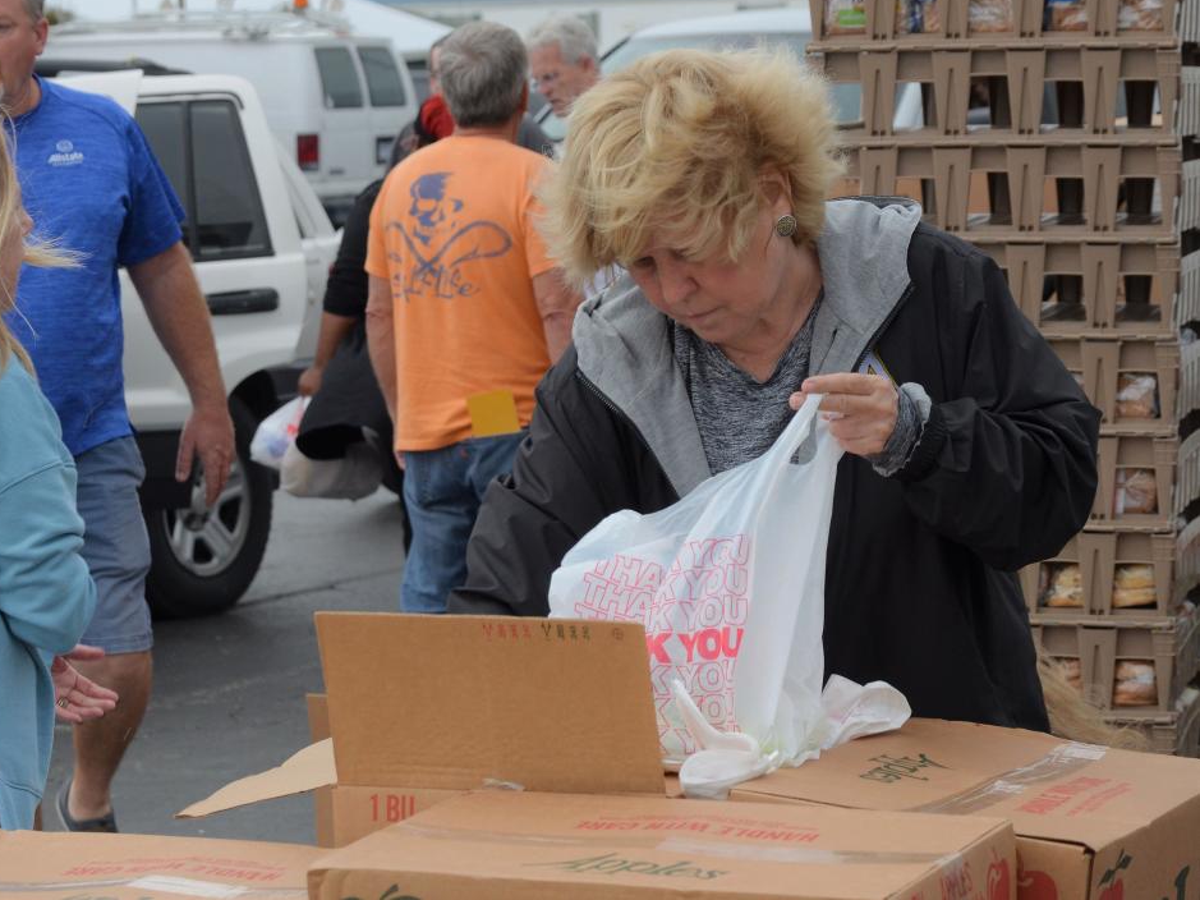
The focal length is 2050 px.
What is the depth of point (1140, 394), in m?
4.910
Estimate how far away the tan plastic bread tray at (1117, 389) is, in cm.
490.2
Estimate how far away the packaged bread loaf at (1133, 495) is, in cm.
494.9
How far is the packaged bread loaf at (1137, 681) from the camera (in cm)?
500.8
